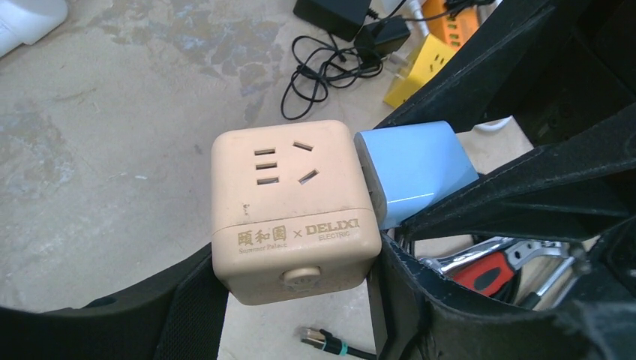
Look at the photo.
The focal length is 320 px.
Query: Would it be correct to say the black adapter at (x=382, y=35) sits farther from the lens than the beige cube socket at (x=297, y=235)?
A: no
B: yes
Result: B
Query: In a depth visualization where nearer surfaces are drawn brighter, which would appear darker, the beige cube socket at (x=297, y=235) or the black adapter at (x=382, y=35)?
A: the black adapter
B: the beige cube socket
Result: A
